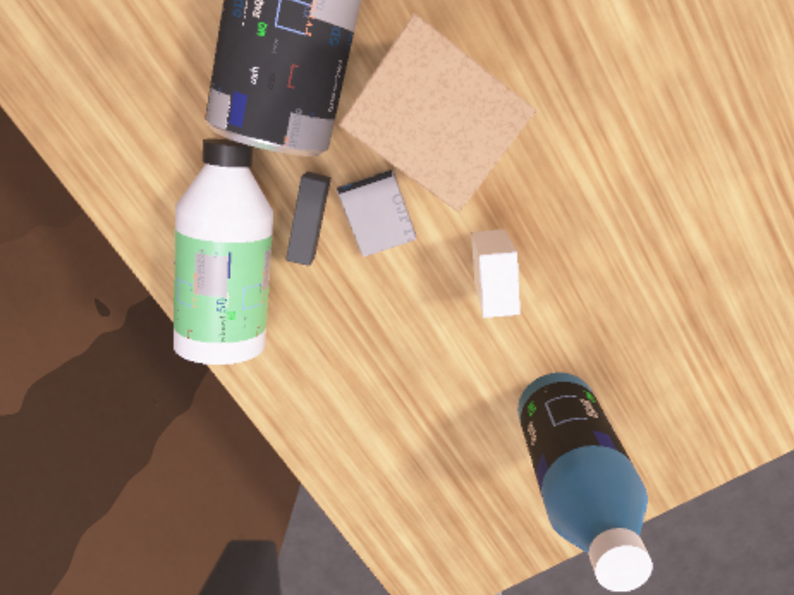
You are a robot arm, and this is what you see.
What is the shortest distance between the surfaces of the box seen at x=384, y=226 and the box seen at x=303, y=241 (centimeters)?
0.6 cm.
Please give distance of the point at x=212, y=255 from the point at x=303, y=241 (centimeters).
6.1 cm.
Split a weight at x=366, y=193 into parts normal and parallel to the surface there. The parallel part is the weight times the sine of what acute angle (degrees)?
0°.
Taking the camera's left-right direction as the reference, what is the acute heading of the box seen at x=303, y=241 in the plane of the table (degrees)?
77°.
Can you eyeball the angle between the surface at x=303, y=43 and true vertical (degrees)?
64°.
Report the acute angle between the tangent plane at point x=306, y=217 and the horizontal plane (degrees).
0°.
